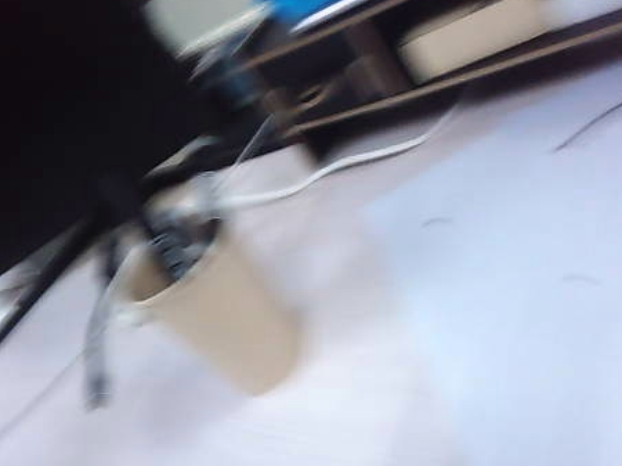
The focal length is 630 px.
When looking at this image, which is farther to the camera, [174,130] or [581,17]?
[174,130]

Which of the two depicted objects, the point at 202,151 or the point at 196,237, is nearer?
the point at 196,237

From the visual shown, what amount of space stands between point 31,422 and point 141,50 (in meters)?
0.342

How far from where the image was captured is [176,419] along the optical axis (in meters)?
0.381

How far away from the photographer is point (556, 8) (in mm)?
388

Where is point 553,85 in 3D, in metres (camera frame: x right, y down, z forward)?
(0.161, -0.098, 0.434)

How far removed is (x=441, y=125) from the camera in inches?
18.65

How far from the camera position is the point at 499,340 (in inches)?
11.55

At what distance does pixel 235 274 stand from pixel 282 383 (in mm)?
77

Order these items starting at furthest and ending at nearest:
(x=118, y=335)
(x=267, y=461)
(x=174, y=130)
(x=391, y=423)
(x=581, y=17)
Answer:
(x=174, y=130), (x=118, y=335), (x=581, y=17), (x=267, y=461), (x=391, y=423)

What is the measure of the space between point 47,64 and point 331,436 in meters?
0.450

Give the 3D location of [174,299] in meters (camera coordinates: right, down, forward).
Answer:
(-0.068, 0.033, 0.309)

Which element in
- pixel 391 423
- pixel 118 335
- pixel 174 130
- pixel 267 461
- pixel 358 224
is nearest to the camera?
pixel 391 423

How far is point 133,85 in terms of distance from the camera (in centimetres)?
59.9

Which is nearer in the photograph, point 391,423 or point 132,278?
point 391,423

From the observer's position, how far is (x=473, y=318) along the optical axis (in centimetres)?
31.2

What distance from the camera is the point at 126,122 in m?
0.616

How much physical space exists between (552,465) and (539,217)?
14.4 centimetres

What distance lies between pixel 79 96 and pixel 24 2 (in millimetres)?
92

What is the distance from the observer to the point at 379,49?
43.8 centimetres

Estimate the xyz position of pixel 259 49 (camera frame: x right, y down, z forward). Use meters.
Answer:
(-0.040, -0.140, 0.481)

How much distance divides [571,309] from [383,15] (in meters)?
0.239

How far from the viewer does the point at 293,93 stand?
486 millimetres
